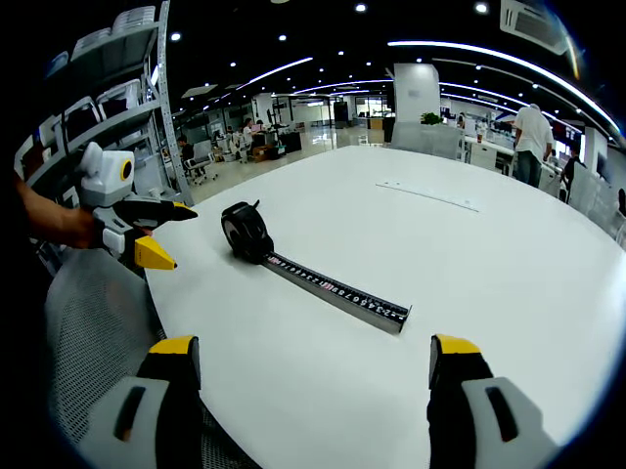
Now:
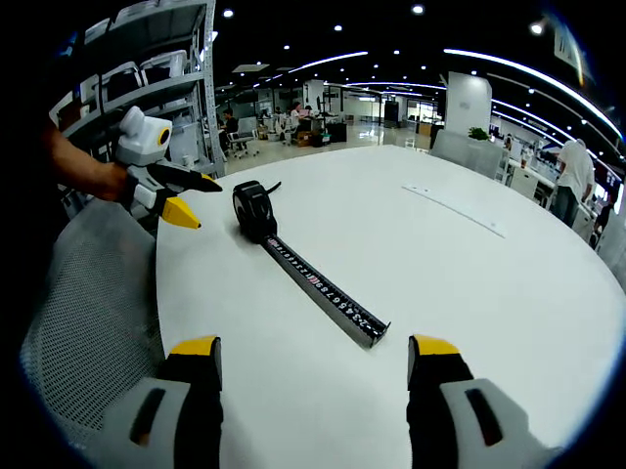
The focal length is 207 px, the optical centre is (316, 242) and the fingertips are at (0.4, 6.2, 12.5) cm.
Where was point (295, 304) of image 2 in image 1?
[317, 313]
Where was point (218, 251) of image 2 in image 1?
[217, 279]
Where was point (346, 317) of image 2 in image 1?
[371, 311]
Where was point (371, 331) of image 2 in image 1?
[396, 317]
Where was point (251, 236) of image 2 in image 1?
[250, 258]
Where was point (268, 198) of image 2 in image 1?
[260, 217]
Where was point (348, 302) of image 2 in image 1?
[367, 298]
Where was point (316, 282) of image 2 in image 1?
[331, 288]
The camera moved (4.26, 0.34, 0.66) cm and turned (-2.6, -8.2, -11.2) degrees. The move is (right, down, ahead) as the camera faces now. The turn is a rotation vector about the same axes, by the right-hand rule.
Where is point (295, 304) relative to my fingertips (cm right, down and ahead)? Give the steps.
In image 1: (317, 313)
Lens distortion: small
With the camera's turn undone = (317, 313) rotated by (2.6, 8.2, 11.2) degrees = (334, 305)
Disparity in x = 334 - 295 = 39 px
Pixels from centre = 334 - 316 = 18 px
Depth = (focal length × move right - pixels from centre × move ahead) / disparity = (207 × 4.26 - 18 × 0.66) / 39 = (881.82 - 11.88) / 39 = 869.94 / 39 = 22.3 cm
Right of the camera ≈ -2.3 cm
Down from the camera ≈ 6.9 cm
From the fingertips = (right, down, depth) - fingertips = (-2.3, 6.9, 22.3) - (0.4, 6.2, 12.5) = (-2.7, 0.7, 9.8) cm
Is that point where the fingertips would close? no
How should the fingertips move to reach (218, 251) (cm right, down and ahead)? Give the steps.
In image 1: (217, 279)
Lens distortion: small
With the camera's turn undone = (217, 279) rotated by (2.6, 8.2, 11.2) degrees = (248, 252)
Disparity in x = 248 - 218 = 30 px
Pixels from centre = 248 - 316 = -68 px
Depth = (focal length × move right - pixels from centre × move ahead) / disparity = (207 × 4.26 - (-68) × 0.66) / 30 = (881.82 - (-44.88)) / 30 = 926.7 / 30 = 30.9 cm
Right of the camera ≈ -15.8 cm
Down from the camera ≈ 1.5 cm
From the fingertips = (right, down, depth) - fingertips = (-15.8, 1.5, 30.9) - (0.4, 6.2, 12.5) = (-16.2, -4.7, 18.4) cm
Is that point where the fingertips would close? no
